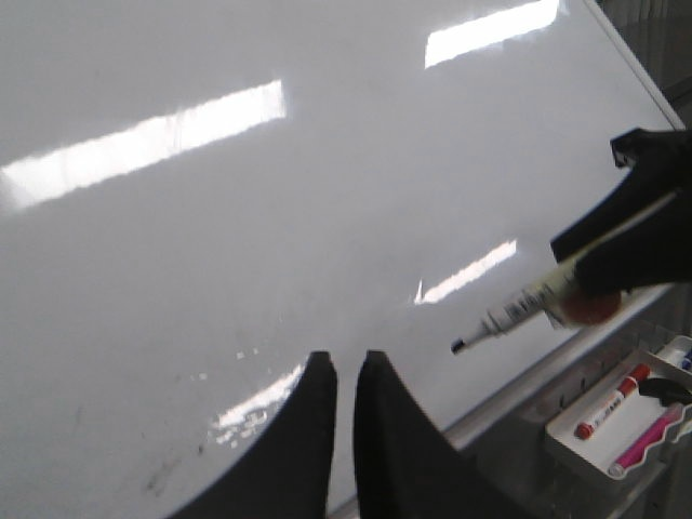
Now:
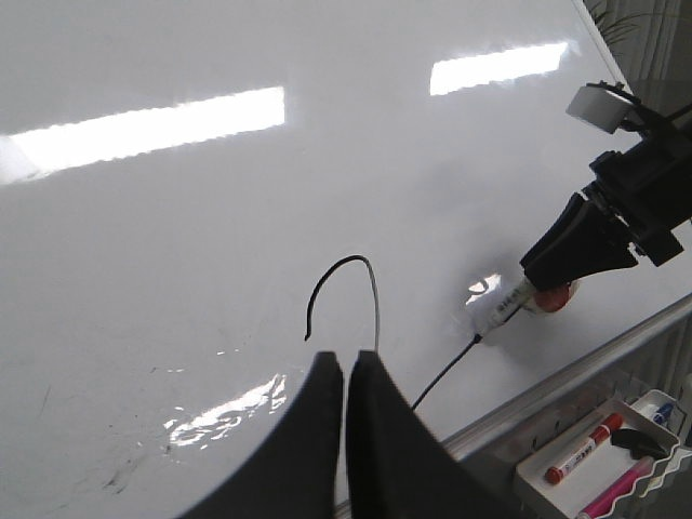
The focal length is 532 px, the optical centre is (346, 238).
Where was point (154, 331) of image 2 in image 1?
[173, 340]
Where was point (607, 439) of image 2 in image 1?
[634, 390]
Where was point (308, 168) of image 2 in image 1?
[306, 161]
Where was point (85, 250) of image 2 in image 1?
[99, 271]
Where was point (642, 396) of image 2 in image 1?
[668, 343]
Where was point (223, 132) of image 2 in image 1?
[217, 137]
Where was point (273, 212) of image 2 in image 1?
[275, 210]
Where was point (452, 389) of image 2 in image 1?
[470, 362]
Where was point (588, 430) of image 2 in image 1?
[616, 383]
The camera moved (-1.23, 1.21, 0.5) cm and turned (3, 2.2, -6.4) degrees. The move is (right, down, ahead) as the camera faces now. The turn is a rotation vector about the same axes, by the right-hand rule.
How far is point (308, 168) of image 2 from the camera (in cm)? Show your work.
Same point in image 1: (306, 161)
Lens distortion: small
Corrected for the turn = (306, 161) rotated by (-3, -2.2, 6.4) degrees = (293, 184)
Parallax in y = 184 - 168 = 16 px
Pixels from centre = 184 - 238 = -54 px
Depth = (focal length * move down - pixels from centre * move ahead) / parallax = (532 * 1.21 - (-54) * 0.5) / 16 = (643.72 - (-27)) / 16 = 670.72 / 16 = 41.9 cm
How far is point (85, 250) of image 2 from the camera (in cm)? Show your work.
Same point in image 1: (99, 271)
Lens distortion: small
Corrected for the turn = (99, 271) rotated by (-3, -2.2, 6.4) degrees = (69, 270)
Parallax in y = 270 - 250 = 20 px
Pixels from centre = 270 - 238 = 32 px
Depth = (focal length * move down - pixels from centre * move ahead) / parallax = (532 * 1.21 - 32 * 0.5) / 20 = (643.72 - 16) / 20 = 627.72 / 20 = 31.4 cm
